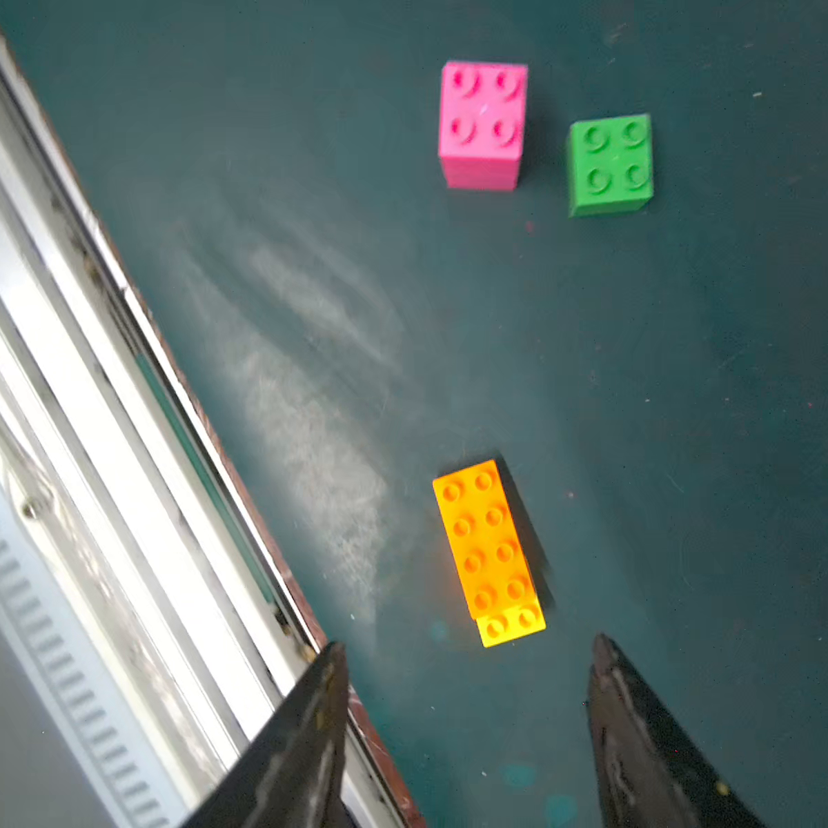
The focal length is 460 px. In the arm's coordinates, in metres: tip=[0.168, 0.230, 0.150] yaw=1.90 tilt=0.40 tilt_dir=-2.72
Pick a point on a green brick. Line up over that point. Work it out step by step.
Green brick: at (609, 145)
Going straight down, the gripper lands at: (462, 504)
Error right in the picture ≈ 0.062 m
Error up in the picture ≈ 0.149 m
Picture right, in the arm's axes = (cos(yaw), sin(yaw)) = (cos(1.90), sin(1.90)) = (-0.323, 0.946)
Picture up, in the arm's axes = (-sin(yaw), cos(yaw)) = (-0.946, -0.323)
Move = error right · picture right + error up · picture up = 0.062 · (-0.323, 0.946) + 0.149 · (-0.946, -0.323) = (-0.161, 0.011) m
New position = tip + move = (0.168, 0.230) + (-0.161, 0.011) = (0.007, 0.241) m
Length of the move = √((-0.161)² + 0.011²) = 0.161 m
Already lined up (within 0.02 m)? 0.161 ≥ 0.02, so no
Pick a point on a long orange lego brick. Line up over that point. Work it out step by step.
Long orange lego brick: at (490, 562)
Going straight down, the gripper lands at: (462, 504)
Error right in the picture ≈ 0.013 m
Error up in the picture ≈ -0.026 m
Picture right, in the arm's axes = (cos(yaw), sin(yaw)) = (cos(1.90), sin(1.90)) = (-0.323, 0.946)
Picture up, in the arm's axes = (-sin(yaw), cos(yaw)) = (-0.946, -0.323)
Move = error right · picture right + error up · picture up = 0.013 · (-0.323, 0.946) + (-0.026) · (-0.946, -0.323) = (0.020, 0.021) m
New position = tip + move = (0.168, 0.230) + (0.020, 0.021) = (0.188, 0.251) m
Length of the move = √(0.020² + 0.021²) = 0.029 m
Already lined up (within 0.02 m)? 0.029 ≥ 0.02, so no
